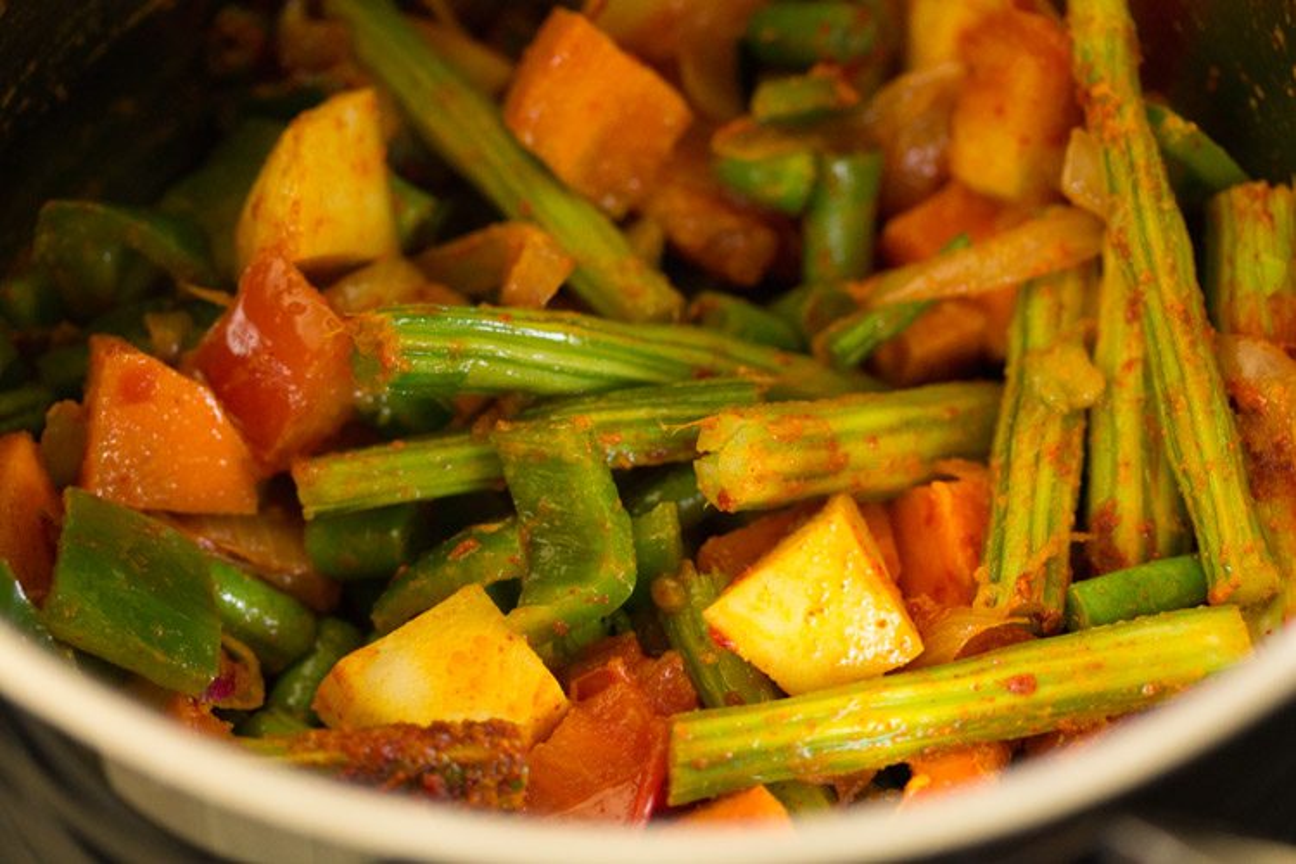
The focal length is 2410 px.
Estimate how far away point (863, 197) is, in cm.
31.8
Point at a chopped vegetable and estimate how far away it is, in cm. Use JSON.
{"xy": [954, 700], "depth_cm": 25.7}
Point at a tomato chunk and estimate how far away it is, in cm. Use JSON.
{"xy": [279, 362], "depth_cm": 28.4}
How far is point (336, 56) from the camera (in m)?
0.33
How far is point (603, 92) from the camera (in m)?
0.32
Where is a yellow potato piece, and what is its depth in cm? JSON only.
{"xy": [444, 673], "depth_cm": 26.3}
